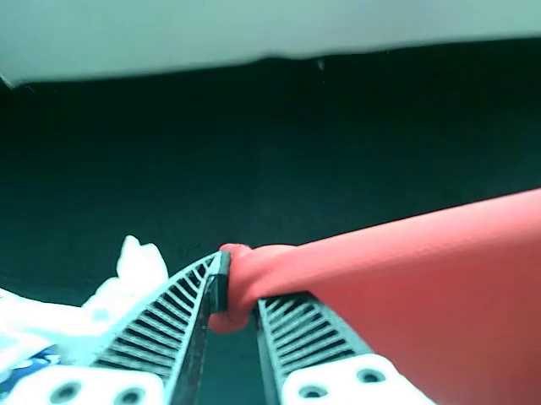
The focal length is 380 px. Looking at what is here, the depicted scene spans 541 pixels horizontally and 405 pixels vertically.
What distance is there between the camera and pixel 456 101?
40.2cm

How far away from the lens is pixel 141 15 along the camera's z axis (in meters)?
0.454

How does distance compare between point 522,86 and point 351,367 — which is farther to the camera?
point 522,86

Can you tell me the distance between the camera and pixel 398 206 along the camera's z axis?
0.360 m

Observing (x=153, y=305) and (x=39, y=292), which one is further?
(x=39, y=292)

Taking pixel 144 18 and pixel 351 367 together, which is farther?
pixel 144 18

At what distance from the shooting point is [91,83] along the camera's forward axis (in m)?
0.542

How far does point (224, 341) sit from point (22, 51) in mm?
475

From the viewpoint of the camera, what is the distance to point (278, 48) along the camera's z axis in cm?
47.4

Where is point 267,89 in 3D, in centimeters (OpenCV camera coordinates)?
(0.8, -13.2, 46.8)

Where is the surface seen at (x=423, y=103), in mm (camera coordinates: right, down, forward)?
(172, -99, 409)

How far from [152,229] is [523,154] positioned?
14.56 inches

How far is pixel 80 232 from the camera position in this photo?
425 millimetres

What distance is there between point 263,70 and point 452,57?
21.8 centimetres

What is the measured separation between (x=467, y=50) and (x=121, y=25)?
0.404 metres

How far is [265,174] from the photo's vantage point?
41.2 centimetres

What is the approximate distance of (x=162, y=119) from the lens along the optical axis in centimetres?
48.3
